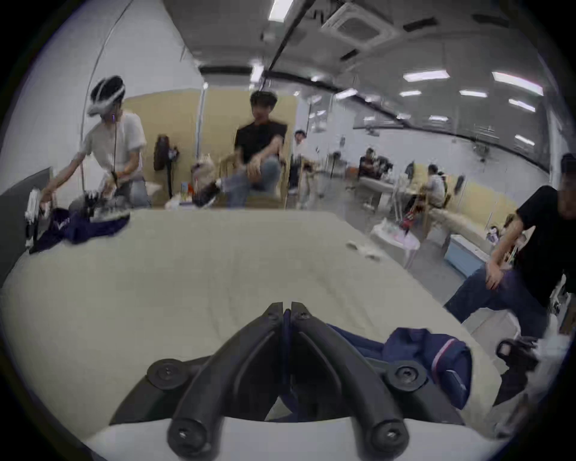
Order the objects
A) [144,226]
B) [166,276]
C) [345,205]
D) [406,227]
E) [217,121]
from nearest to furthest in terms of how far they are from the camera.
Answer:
[166,276], [144,226], [406,227], [217,121], [345,205]

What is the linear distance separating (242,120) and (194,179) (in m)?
0.764

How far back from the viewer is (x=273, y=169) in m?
1.054

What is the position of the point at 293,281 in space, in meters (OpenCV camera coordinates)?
(0.016, 0.135, 0.449)

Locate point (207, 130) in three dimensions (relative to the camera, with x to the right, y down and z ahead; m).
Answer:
(-0.813, -1.022, 1.402)

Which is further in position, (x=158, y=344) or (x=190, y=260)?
(x=190, y=260)

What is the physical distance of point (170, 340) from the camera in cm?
22.3

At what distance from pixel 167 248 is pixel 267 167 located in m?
0.782

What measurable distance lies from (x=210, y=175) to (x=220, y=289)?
1411 millimetres

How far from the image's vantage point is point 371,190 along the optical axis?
3.657 metres

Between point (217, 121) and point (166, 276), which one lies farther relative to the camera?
point (217, 121)

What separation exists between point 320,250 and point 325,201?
10.122 ft

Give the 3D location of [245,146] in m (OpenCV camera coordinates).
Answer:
(-0.345, -0.698, 1.262)

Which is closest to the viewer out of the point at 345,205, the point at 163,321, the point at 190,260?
the point at 163,321

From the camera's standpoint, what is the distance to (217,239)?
593mm

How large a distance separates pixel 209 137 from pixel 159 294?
1.658m

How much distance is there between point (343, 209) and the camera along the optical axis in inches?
122.49

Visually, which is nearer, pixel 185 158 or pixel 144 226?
pixel 144 226

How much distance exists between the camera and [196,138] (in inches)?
55.07

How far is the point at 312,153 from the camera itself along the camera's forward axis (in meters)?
2.932

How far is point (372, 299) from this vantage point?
40.7 centimetres

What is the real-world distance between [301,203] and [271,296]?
2.875 meters

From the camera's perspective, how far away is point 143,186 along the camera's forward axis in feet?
2.816
